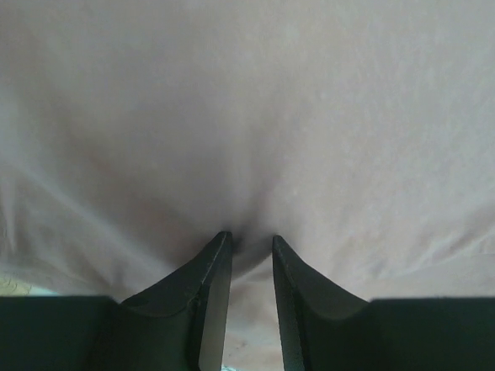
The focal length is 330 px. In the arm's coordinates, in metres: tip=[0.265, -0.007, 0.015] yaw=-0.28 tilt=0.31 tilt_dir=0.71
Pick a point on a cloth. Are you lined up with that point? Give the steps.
Cloth: at (353, 126)
Spot straight below the gripper: (248, 235)
Error right in the image ~ 0.043 m
Error up in the image ~ 0.049 m
Image right, in the arm's axes = (cos(yaw), sin(yaw)) = (cos(-0.28), sin(-0.28)) = (0.961, -0.276)
Image up, in the arm's axes = (-sin(yaw), cos(yaw)) = (0.276, 0.961)
Move = error right * image right + error up * image up = 0.043 * (0.961, -0.276) + 0.049 * (0.276, 0.961) = (0.055, 0.035) m
Goal = tip + move = (0.265, -0.007) + (0.055, 0.035) = (0.320, 0.028) m
Length of the move = sqrt(0.055**2 + 0.035**2) = 0.065 m
Lined up (within 0.02 m)? 0.065 >= 0.02, so no
